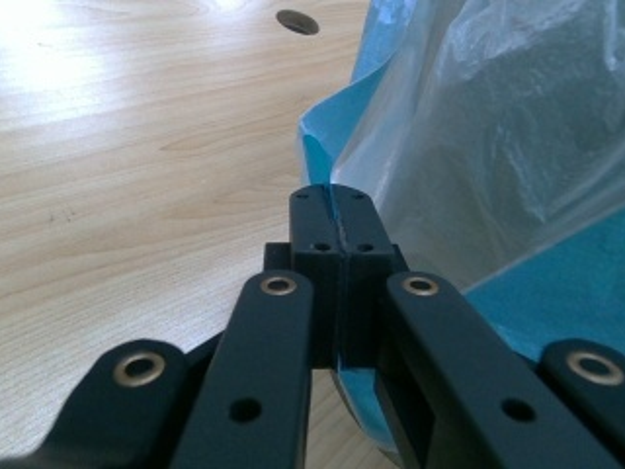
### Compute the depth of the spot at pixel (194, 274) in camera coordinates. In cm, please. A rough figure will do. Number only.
24

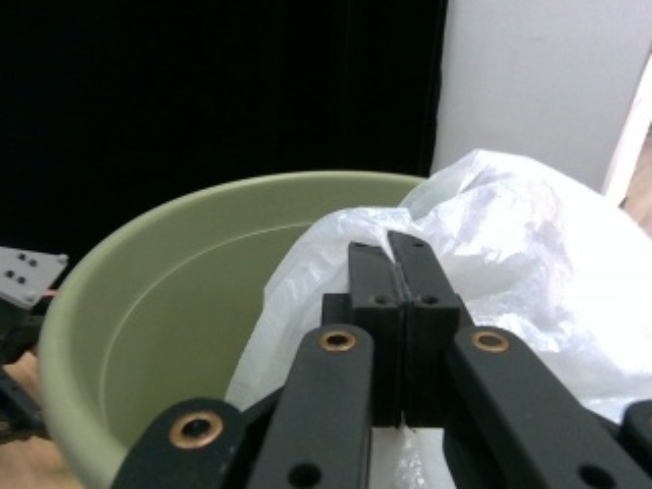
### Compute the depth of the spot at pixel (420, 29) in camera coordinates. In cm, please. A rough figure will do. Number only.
160

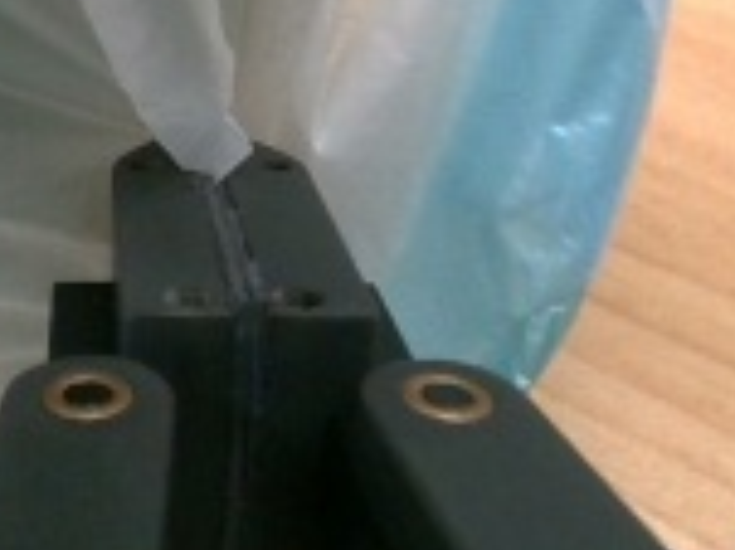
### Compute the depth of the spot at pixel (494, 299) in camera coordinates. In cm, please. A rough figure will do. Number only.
17

